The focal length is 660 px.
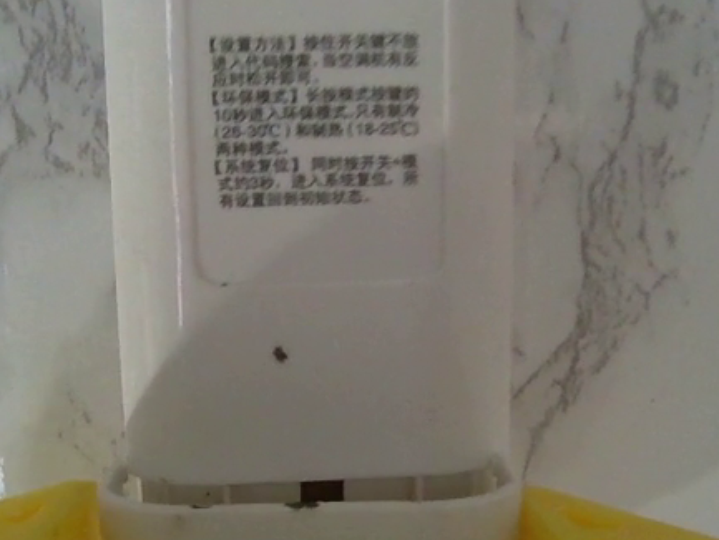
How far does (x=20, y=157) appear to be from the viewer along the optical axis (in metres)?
0.091

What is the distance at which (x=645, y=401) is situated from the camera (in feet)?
0.365

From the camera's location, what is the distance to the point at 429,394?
0.086 m

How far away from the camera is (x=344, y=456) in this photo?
0.084 metres

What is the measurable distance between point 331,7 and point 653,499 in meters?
0.094

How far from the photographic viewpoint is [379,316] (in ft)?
0.275

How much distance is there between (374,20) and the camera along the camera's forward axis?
0.079 metres

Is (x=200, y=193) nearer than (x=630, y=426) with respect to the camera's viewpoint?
Yes

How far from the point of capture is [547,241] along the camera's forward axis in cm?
10.5

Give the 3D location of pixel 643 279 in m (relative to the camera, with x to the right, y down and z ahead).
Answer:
(0.045, 0.002, 0.109)

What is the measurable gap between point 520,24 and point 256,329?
0.061 metres

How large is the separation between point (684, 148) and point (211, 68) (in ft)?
0.246

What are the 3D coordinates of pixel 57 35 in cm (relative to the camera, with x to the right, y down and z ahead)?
(-4.3, -3.4, 9.0)

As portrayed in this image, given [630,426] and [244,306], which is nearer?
[244,306]

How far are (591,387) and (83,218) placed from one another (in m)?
0.084

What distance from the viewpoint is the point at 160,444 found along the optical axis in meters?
0.082

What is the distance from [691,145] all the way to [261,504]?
8.5cm

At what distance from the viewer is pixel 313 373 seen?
83mm

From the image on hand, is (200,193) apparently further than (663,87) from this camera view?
No

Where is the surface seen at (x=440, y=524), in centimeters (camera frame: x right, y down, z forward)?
(1.0, 3.1, 8.0)

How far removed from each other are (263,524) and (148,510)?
14 millimetres
